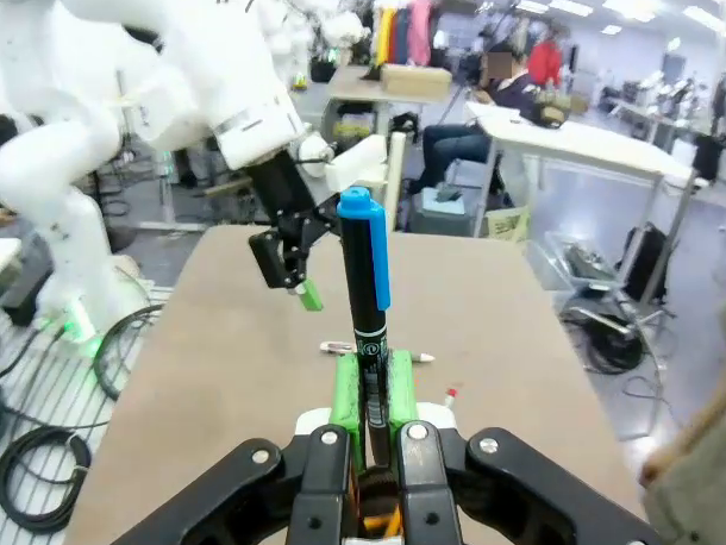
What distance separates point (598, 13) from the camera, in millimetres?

4121 millimetres

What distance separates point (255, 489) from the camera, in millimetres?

84 millimetres

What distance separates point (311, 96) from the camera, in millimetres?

2450 millimetres

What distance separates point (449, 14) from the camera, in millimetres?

4382 millimetres

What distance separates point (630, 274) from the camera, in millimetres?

2134 millimetres

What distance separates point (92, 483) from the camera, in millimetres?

338 millimetres

